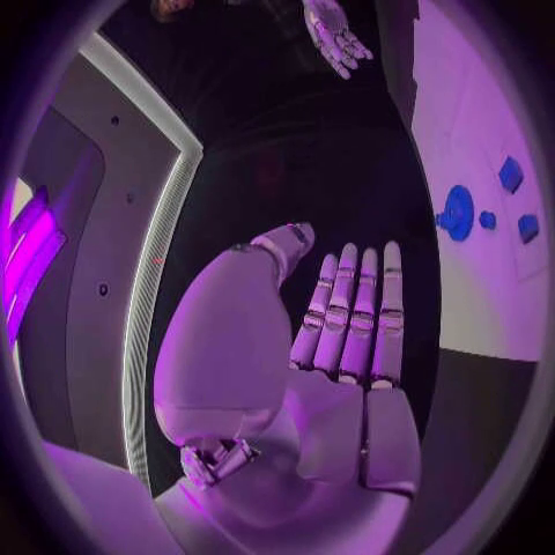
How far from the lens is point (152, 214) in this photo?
1119mm

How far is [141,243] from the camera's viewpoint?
1085 mm

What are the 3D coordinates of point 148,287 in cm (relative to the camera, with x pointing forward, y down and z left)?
(111.9, 7.0, 119.5)

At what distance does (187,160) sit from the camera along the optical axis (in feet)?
4.09

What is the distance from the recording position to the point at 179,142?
1166 mm

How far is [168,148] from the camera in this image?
3.641 feet

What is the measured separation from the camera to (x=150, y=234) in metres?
1.12

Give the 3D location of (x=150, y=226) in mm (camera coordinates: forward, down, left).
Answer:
(1122, -385, 1197)

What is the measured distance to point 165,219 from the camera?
1.20 metres

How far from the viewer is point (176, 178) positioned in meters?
1.19

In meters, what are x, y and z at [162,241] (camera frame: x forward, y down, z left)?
(1.202, -0.276, 1.101)

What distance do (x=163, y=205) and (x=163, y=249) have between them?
336 mm

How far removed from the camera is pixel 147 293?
1110 millimetres
